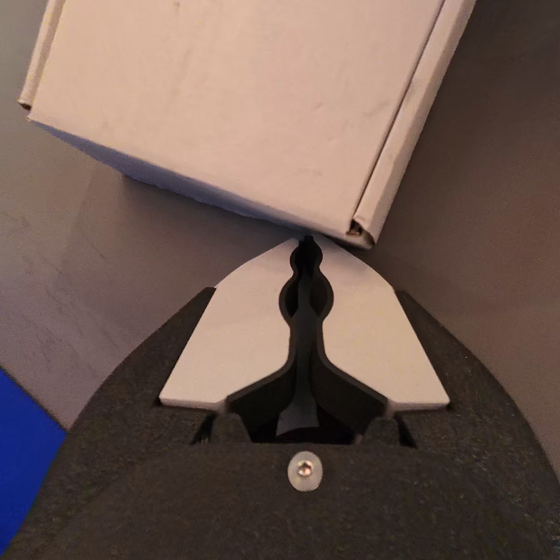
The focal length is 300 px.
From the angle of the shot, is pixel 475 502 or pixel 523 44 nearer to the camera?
pixel 475 502

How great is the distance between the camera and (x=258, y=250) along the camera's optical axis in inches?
6.09

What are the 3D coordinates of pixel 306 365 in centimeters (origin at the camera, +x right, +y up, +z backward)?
(1.4, -4.0, -14.6)

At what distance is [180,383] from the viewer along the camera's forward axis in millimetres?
71

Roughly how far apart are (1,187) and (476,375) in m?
0.29

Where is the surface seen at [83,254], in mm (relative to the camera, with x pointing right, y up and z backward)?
(-117, 17, -195)

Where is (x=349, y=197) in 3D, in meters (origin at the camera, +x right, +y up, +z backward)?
(0.022, 0.025, -0.088)

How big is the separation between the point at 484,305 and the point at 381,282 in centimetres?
5.8

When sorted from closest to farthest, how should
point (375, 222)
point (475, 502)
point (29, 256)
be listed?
1. point (475, 502)
2. point (375, 222)
3. point (29, 256)

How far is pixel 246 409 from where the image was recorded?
69 millimetres

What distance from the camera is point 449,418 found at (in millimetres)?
60

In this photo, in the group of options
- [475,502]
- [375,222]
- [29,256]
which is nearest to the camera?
[475,502]

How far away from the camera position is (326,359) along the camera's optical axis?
0.240 feet

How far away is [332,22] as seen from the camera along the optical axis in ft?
0.28

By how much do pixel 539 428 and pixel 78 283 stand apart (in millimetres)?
245

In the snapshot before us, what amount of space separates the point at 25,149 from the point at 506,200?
0.28 meters

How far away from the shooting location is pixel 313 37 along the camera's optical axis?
0.09m

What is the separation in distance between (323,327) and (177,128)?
8.4cm

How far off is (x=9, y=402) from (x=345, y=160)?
0.23 metres

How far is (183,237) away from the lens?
170 mm

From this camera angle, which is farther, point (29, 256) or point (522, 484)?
point (29, 256)

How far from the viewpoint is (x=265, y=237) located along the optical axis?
15.3 centimetres

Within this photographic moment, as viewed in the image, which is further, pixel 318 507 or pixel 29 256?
pixel 29 256
